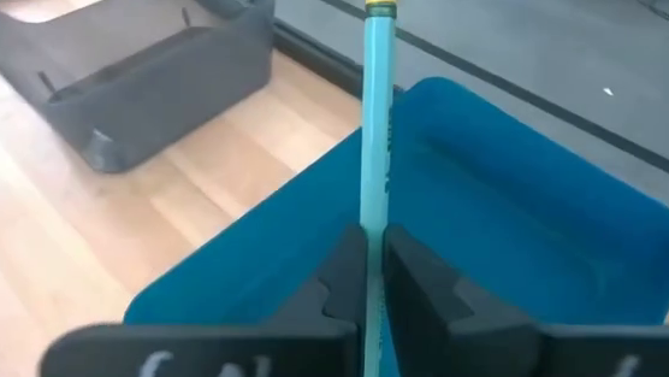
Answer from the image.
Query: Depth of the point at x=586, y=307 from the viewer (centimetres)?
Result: Roughly 25.3 cm.
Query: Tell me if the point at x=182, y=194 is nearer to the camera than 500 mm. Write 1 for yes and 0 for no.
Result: 1
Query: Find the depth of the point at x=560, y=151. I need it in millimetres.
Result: Roughly 242 mm from the viewpoint.
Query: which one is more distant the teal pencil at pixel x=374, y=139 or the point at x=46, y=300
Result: The point at x=46, y=300, I'd say.
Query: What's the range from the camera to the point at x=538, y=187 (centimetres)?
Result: It's 26.5 cm away.
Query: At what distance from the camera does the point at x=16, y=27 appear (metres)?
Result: Its depth is about 0.296 m.
